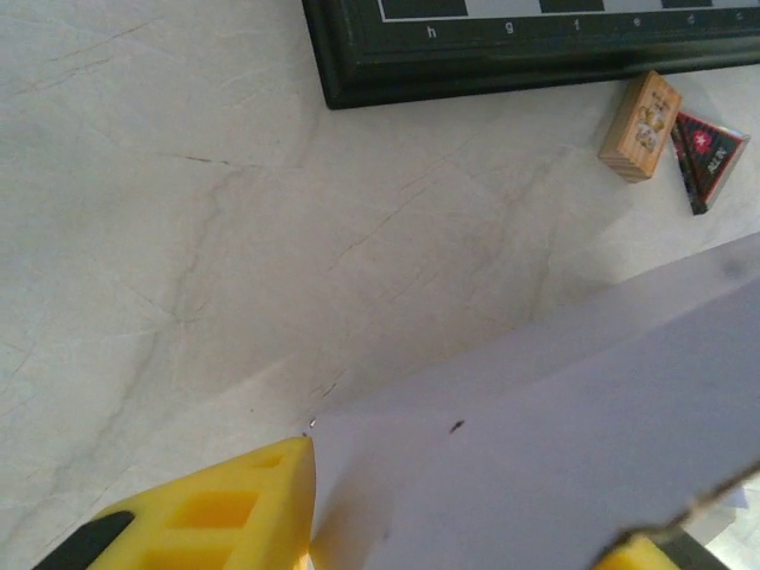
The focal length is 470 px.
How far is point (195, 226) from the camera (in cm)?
19.6
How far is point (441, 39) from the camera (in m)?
0.193
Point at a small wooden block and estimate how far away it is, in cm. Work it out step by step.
Location: (645, 119)
Endpoints: (621, 175), (663, 80)
Size in pixels = √((663 − 621)² + (175 − 80)²) = 104 px
Physical size ≈ 6.2 cm
Distance from the camera = focal length × physical size ÷ size in pixels = 470 × 6.2 ÷ 104 = 28.0 cm
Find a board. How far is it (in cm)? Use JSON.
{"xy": [384, 50], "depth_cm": 18.4}
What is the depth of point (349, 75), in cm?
19.3
